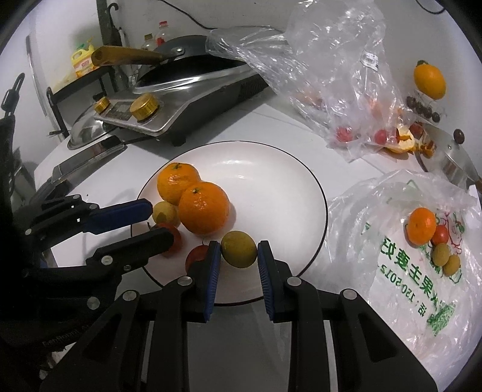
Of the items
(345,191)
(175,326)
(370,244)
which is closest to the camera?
(175,326)

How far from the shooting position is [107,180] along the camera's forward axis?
0.24 m

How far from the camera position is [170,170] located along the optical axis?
0.17 metres

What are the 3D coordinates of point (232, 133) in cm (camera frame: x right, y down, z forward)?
(-1.0, -10.3, 28.8)

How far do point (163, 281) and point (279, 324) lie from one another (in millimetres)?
91

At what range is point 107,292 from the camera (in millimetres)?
66

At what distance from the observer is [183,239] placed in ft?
0.52

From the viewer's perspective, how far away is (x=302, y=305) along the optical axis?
61 millimetres

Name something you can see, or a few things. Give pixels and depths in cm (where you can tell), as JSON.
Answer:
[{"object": "yellow-green fruit", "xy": [239, 248], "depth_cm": 11.5}, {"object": "small yellow fruit", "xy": [163, 212], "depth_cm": 15.8}, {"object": "white plate", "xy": [270, 181], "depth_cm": 19.5}, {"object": "crumpled clear bag", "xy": [331, 75]}, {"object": "printed bag", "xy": [406, 286]}, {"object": "pot lid", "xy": [452, 150]}]

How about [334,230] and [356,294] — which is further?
[334,230]

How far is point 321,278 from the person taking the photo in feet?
0.42

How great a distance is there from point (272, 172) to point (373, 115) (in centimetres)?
19.6

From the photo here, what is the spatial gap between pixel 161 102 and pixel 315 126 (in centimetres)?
24.6

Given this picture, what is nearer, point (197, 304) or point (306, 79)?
point (197, 304)

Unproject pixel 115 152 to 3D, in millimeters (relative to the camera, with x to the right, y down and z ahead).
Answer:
(-238, -86, 296)

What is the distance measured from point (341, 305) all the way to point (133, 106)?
0.28 meters

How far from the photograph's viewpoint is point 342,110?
8.78 inches

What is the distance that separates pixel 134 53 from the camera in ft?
0.63
